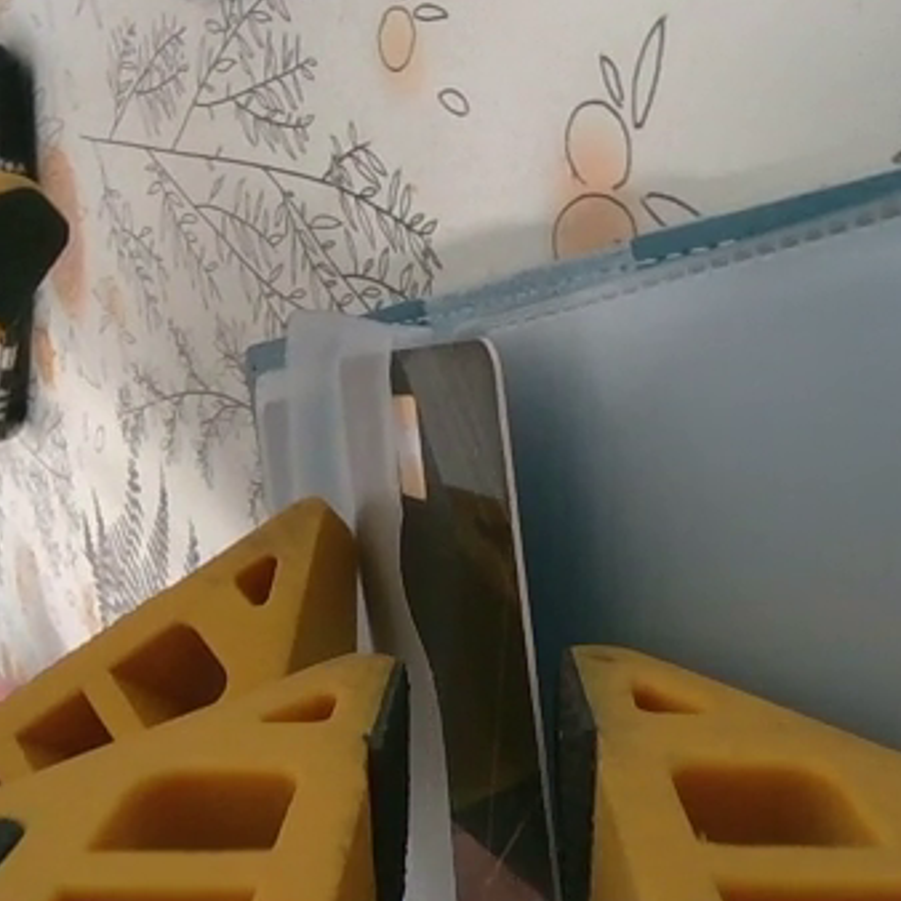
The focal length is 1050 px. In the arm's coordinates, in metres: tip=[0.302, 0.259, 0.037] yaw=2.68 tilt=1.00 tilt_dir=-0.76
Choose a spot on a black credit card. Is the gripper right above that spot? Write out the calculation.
Black credit card: at (462, 563)
Where the gripper would land: (630, 647)
Error right in the picture ≈ -0.016 m
Error up in the picture ≈ 0.005 m
Picture right, in the arm's axes = (cos(yaw), sin(yaw)) = (cos(2.68), sin(2.68)) = (-0.895, 0.445)
Picture up, in the arm's axes = (-sin(yaw), cos(yaw)) = (-0.445, -0.895)
Move = error right × picture right + error up × picture up = -0.016 × (-0.895, 0.445) + 0.005 × (-0.445, -0.895) = (0.012, -0.012) m
New position = tip + move = (0.302, 0.259) + (0.012, -0.012) = (0.314, 0.247) m
Length of the move = √(0.012² + (-0.012)²) = 0.017 m
Lined up (within 0.02 m)? 0.017 < 0.02, so yes
